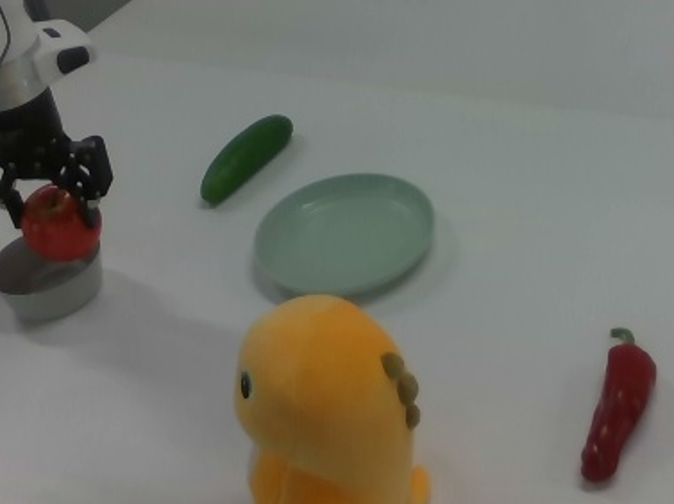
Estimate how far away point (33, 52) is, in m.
0.987
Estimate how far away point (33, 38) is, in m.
0.992
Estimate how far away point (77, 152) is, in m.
1.063
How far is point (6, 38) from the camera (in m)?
0.923
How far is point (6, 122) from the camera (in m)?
1.004
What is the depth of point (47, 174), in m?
1.067
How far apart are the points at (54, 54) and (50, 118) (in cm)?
6.8
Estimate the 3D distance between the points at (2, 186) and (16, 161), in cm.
3.9
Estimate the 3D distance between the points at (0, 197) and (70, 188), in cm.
7.7
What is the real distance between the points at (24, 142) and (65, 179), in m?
0.067
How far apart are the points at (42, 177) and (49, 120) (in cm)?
7.5
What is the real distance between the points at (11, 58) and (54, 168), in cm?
14.1
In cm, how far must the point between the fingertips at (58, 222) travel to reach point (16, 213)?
4.2
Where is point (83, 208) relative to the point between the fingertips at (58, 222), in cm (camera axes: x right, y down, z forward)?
3.5, -1.7, -3.0
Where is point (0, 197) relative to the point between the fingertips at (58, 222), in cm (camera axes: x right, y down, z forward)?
-4.7, -2.8, -3.4
